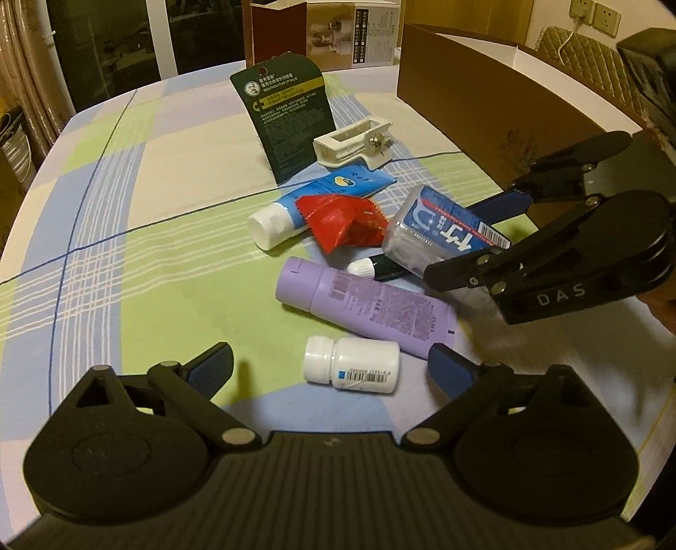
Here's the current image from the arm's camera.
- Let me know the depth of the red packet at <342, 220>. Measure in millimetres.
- Around 199 mm.
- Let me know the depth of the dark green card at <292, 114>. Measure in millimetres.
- Around 256 mm.
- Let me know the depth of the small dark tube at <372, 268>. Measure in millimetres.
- Around 197 mm.
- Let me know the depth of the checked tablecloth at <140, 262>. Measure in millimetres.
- Around 215 mm.
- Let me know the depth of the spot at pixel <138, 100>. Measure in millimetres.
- Around 429 mm.
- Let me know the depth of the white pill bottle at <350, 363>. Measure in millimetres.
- Around 147 mm.
